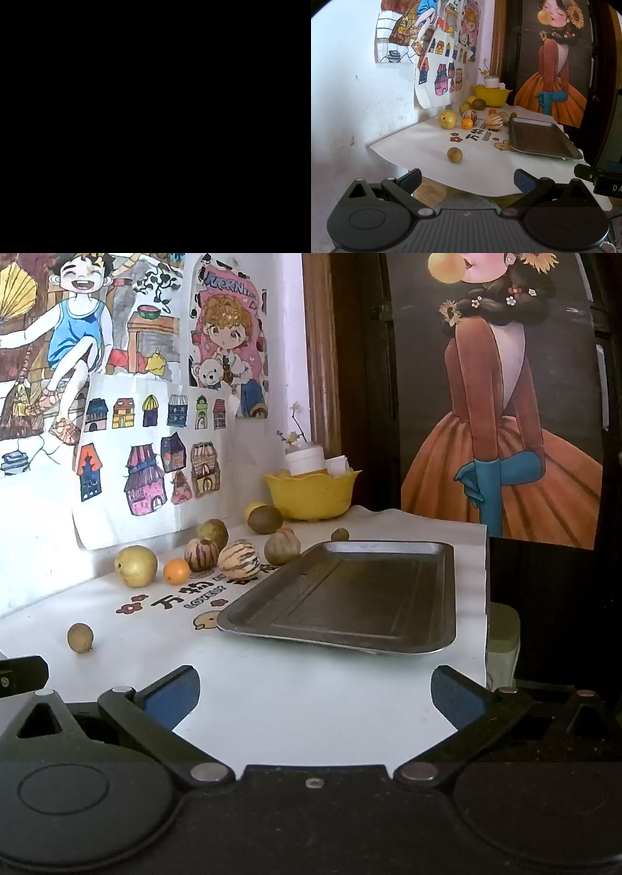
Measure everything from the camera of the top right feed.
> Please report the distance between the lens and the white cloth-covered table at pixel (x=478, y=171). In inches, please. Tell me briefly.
Around 9.4 inches.
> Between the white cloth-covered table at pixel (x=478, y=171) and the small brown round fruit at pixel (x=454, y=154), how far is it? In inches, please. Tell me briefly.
About 2.0 inches.
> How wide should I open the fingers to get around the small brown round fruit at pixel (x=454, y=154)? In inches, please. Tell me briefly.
Approximately 1.1 inches.
